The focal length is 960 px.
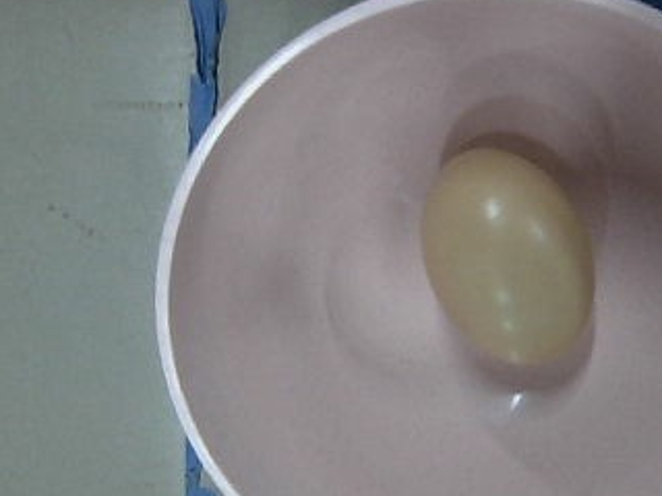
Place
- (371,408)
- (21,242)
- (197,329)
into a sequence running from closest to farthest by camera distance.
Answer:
(197,329), (371,408), (21,242)

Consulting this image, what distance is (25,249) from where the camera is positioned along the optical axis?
0.290m

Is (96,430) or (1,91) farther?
(96,430)

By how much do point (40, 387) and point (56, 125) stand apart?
0.081 meters

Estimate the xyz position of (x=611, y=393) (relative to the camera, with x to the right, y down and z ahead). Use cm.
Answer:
(7.4, 3.9, 24.5)

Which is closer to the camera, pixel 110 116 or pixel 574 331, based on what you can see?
pixel 574 331

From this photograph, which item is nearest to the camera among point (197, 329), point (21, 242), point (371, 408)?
point (197, 329)

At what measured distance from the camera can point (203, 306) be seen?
22.4 cm

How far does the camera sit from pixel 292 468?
0.229m

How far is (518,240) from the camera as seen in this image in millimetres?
234

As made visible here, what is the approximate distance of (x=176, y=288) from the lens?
0.214m

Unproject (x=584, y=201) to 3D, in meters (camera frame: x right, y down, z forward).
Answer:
(0.067, -0.012, 0.249)

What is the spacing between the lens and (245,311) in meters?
0.240

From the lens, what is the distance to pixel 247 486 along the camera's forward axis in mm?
216

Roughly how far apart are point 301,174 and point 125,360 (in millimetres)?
89

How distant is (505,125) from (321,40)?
72mm

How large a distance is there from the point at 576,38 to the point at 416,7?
38mm

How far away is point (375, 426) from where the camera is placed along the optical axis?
25.3 centimetres

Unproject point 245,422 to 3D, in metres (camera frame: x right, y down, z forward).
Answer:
(-0.020, 0.041, 0.228)

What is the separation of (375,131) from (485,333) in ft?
0.196

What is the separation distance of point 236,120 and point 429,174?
72 millimetres

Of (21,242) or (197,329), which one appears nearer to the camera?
(197,329)

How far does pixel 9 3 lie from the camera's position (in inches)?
10.60
